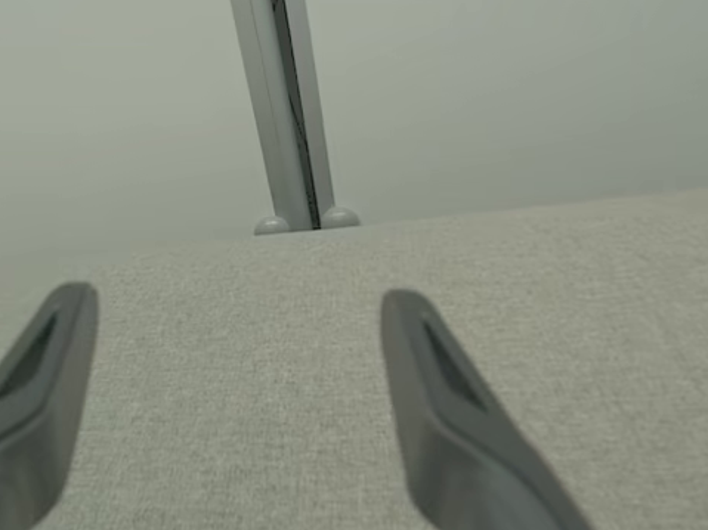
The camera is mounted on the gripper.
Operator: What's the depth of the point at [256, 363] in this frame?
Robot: 12.4 in
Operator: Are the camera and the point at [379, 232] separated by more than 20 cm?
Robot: yes
